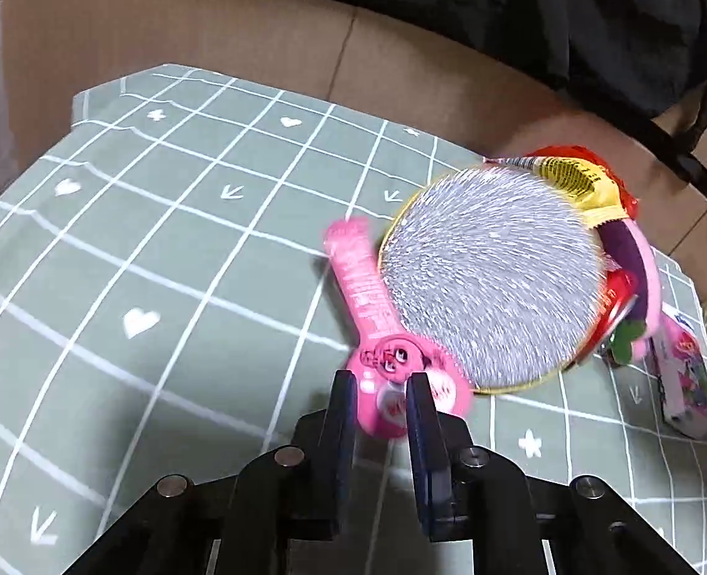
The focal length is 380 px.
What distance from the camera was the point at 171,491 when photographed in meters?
0.064

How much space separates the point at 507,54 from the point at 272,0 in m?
0.204

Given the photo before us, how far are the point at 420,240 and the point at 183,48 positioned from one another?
319 mm

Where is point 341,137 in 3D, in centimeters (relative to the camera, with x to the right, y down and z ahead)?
(-1.0, -11.5, 27.9)

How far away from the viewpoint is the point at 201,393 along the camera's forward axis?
135 millimetres

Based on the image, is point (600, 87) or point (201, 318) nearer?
point (201, 318)

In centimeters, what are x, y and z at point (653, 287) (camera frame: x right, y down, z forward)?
(18.1, 0.1, 18.1)

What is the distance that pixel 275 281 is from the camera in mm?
179

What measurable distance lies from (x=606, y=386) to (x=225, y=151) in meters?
0.287

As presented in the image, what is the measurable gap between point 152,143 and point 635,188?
440 millimetres

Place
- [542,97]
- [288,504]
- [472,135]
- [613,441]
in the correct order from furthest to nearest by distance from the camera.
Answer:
[472,135] → [542,97] → [613,441] → [288,504]

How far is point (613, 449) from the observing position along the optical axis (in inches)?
6.49

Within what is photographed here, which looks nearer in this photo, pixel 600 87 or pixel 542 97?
pixel 600 87

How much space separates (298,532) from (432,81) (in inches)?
13.06

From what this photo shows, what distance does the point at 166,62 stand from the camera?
30.6 centimetres

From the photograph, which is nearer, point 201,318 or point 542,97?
point 201,318

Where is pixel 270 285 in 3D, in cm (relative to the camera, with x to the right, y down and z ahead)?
(-3.9, -0.1, 17.7)

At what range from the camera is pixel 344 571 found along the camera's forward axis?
106 millimetres

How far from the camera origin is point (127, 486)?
10.4cm

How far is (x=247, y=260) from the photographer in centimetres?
18.3

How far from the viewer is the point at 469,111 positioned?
306 millimetres

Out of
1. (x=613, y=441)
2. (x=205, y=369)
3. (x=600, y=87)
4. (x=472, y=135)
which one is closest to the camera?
(x=205, y=369)

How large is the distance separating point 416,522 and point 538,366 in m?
0.084
